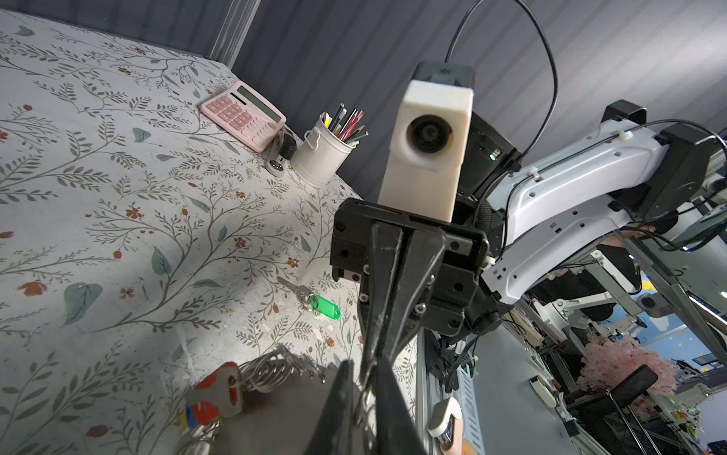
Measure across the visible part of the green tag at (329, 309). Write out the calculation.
True size ≈ 4.7 cm
Edge pixels: (311, 299), (340, 315)
Size in pixels = √((340 − 311)² + (315 − 299)²) = 33 px
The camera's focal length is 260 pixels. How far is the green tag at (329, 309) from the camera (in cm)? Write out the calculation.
Depth = focal length × true size ÷ size in pixels = 260 × 4.7 ÷ 33 = 37.0 cm
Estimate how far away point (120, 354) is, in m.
0.189
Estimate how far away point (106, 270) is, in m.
0.216
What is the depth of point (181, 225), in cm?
28.8
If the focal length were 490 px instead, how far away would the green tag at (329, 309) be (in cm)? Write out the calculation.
Depth = focal length × true size ÷ size in pixels = 490 × 4.7 ÷ 33 = 69.8 cm
